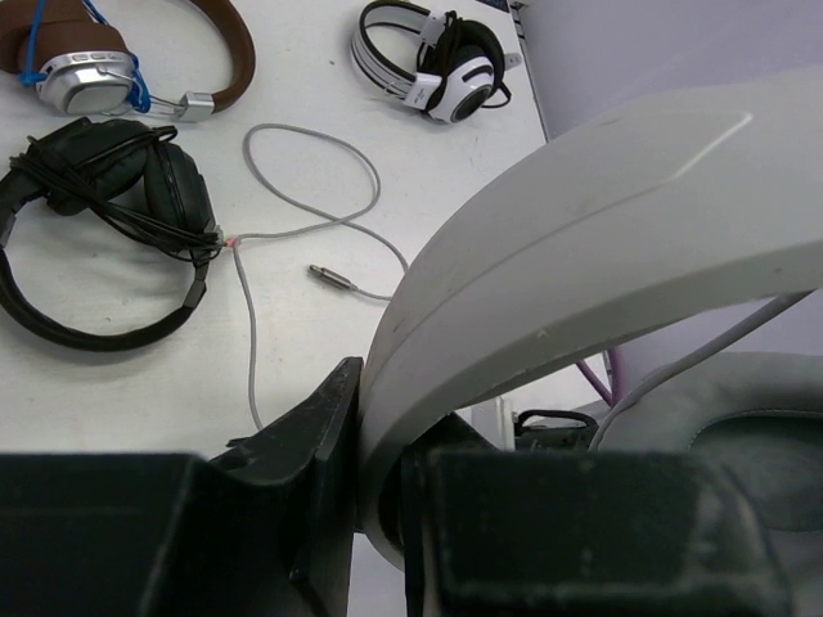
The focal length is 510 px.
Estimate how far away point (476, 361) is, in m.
0.07
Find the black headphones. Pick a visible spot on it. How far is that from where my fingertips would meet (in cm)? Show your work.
Where the fingertips would meet: at (383, 370), depth ~ 14.9 cm
Black headphones: at (86, 163), depth ~ 35.7 cm
Ahead = object depth - fingertip depth = 35.7 - 14.9 = 20.8 cm
Right of the fingertips ~ -22.0 cm
Down from the fingertips ~ -12.4 cm
Total distance = sqrt(ahead**2 + right**2 + down**2) = sqrt(20.8**2 + (-22.0)**2 + (-12.4)**2) = 32.7 cm
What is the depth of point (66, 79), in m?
0.38
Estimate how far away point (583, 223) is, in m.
0.07
